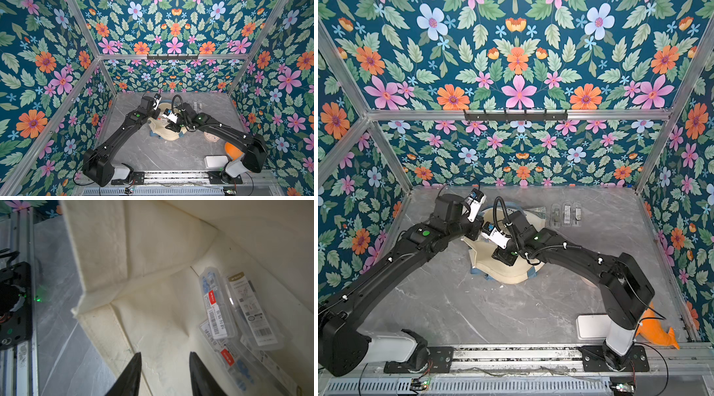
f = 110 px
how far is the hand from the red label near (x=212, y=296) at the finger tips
12.7 centimetres

